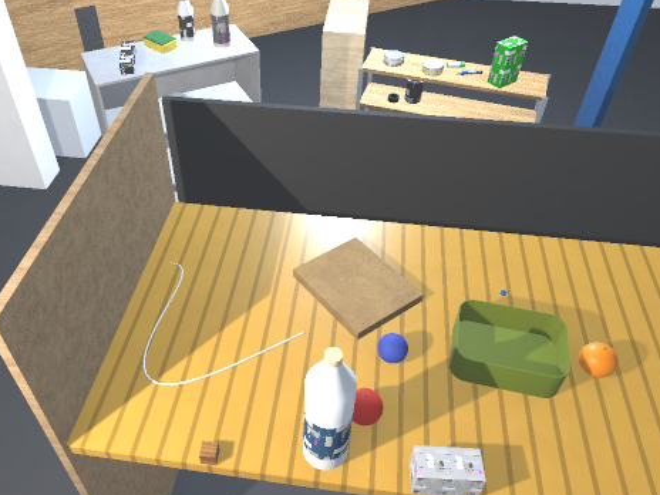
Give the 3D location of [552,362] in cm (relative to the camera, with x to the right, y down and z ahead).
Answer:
(49.0, 25.4, 135.0)

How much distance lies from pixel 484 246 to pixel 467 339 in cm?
33.1

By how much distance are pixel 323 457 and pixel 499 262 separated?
0.746 metres

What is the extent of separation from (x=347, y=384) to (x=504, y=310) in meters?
0.545

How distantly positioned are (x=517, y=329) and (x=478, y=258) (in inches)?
9.62

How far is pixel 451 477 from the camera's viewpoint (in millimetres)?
1065

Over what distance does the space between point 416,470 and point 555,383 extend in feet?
1.207

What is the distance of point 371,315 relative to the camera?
4.560ft

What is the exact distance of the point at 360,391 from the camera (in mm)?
1190

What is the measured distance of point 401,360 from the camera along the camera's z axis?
1.301 metres

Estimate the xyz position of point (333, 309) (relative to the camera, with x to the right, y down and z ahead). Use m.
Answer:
(0.008, 0.146, 1.398)

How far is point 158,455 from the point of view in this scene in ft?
3.710

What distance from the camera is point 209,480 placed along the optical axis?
79.09 inches

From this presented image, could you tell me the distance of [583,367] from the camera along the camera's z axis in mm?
1312

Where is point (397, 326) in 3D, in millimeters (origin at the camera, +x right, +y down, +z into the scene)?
(157, 186, 1403)

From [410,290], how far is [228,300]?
1.450 feet

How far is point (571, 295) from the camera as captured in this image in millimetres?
1506

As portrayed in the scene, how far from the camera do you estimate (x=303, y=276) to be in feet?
4.819
